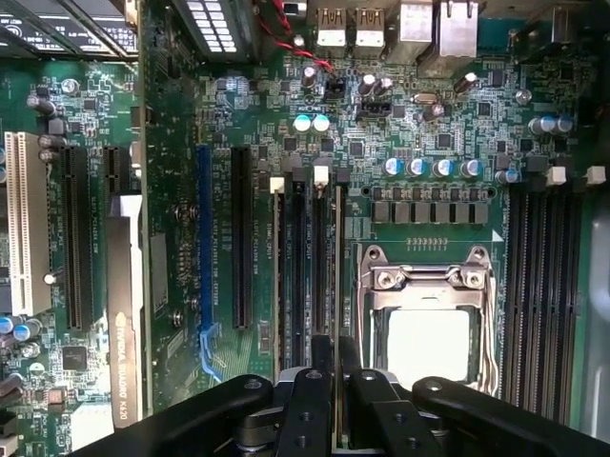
Input: depth from camera for the graphics card at (123, 314)
Output: Estimated at 12.2 centimeters.
Input: The CPU socket at (423, 325) is how far from the camera?
Output: About 19.2 centimeters from the camera.
Input: please estimate depth for pixel (334, 144)
Output: Around 19.0 centimeters.
